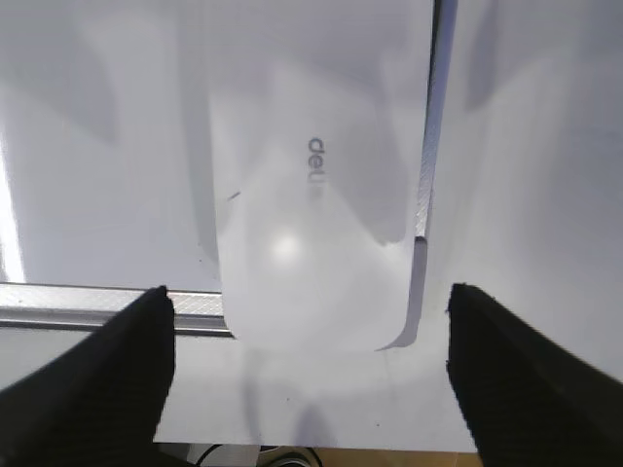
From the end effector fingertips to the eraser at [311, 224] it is 1.9 in.
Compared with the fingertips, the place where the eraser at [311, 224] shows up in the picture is higher.
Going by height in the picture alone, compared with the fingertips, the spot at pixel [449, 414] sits lower.
